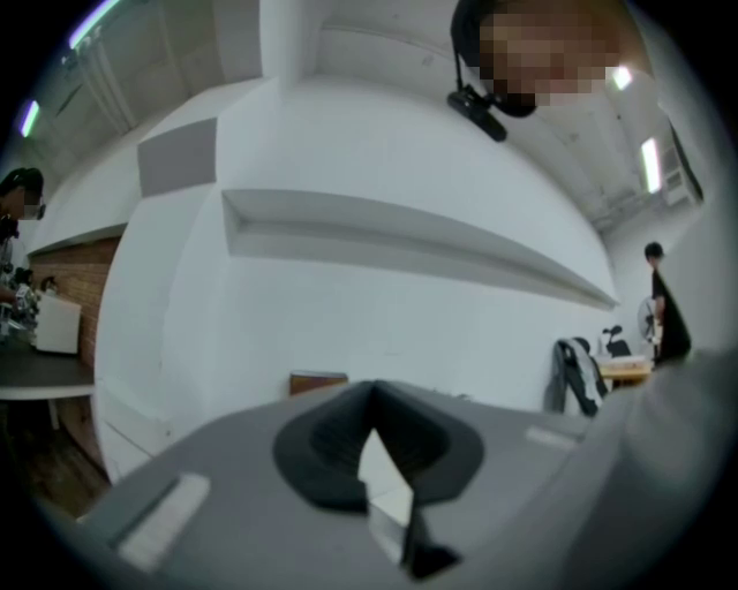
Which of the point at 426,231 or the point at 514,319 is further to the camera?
the point at 514,319

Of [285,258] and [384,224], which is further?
[384,224]

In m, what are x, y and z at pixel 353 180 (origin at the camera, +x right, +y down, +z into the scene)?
(-0.051, -0.349, 0.471)

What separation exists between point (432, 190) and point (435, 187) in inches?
1.07

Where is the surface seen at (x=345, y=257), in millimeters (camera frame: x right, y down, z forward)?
(-84, -127, 577)

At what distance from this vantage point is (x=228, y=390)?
39.3 centimetres

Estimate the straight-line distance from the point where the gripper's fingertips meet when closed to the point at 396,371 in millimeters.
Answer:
454

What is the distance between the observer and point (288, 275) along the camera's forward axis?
52.1 cm

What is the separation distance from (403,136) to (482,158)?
1.751ft

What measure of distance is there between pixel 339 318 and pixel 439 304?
1.187ft

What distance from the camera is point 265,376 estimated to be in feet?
1.417

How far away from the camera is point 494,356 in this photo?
0.610m

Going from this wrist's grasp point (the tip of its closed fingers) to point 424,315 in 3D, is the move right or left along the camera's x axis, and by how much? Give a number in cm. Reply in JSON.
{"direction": "right", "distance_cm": 18.2}

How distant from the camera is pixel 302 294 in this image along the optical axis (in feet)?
1.694

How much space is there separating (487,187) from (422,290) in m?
0.610

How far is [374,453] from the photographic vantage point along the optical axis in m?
0.376

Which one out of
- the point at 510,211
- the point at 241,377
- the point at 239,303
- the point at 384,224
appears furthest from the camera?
the point at 510,211

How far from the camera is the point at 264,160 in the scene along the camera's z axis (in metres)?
0.427

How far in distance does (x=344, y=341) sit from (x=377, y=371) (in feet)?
0.454

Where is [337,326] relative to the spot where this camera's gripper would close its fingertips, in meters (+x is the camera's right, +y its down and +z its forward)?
(-0.107, 0.043, 0.404)

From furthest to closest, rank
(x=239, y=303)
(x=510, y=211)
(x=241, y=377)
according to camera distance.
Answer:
1. (x=510, y=211)
2. (x=239, y=303)
3. (x=241, y=377)

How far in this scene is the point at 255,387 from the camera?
416 millimetres

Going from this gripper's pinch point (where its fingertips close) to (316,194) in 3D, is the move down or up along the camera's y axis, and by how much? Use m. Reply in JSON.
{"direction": "up", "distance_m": 0.341}

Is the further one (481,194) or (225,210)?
(481,194)

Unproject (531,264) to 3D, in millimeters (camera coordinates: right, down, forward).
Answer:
(899, -171, 760)

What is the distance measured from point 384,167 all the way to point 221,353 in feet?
2.604

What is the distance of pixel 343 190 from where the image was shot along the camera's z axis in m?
0.453
